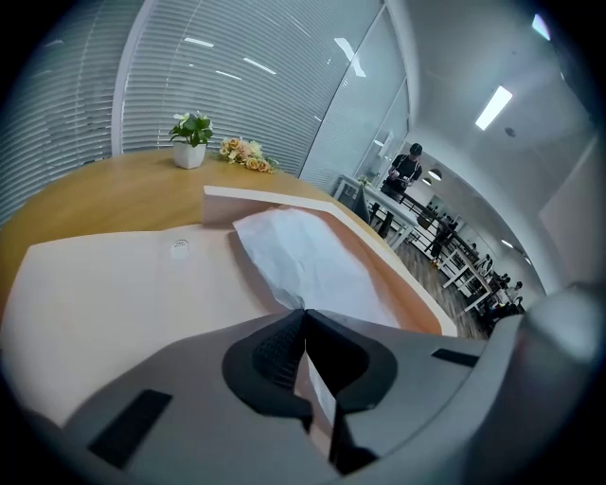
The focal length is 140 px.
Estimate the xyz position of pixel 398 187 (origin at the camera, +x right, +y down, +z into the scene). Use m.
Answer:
(1.503, -0.855, 1.908)

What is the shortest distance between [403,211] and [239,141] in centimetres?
160.0

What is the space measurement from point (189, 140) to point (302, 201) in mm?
314

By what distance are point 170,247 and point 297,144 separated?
99.4cm

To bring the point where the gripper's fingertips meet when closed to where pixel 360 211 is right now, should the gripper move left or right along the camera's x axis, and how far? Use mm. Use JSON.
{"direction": "right", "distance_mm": 349}

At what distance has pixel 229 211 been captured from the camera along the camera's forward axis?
163 millimetres

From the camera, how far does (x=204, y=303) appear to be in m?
0.106

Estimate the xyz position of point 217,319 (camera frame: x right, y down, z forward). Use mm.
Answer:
(-72, 66, 102)

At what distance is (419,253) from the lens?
2.724 m

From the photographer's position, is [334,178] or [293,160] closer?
[293,160]

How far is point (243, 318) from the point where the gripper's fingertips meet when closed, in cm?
6.1

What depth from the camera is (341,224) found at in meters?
0.213

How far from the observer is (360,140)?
130.9 centimetres

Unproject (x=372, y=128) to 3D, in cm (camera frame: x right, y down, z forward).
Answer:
(81.4, -130.9, 129.2)

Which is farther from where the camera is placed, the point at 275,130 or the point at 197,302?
the point at 275,130

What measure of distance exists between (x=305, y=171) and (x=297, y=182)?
655mm

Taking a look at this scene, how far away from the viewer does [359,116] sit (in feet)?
3.356

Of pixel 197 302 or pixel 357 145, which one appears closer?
pixel 197 302

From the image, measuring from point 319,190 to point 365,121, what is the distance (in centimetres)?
128.7

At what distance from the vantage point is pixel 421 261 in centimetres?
238.0

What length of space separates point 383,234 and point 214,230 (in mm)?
2372

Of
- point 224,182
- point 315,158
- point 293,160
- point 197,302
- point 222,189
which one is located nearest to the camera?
point 197,302

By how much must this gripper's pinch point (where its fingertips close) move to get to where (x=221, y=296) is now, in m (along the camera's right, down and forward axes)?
(-0.083, -0.002, 0.008)

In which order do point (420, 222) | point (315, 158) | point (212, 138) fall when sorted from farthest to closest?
point (420, 222) → point (315, 158) → point (212, 138)

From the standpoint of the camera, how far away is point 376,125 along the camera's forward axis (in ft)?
4.278

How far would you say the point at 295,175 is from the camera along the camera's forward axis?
3.461 feet
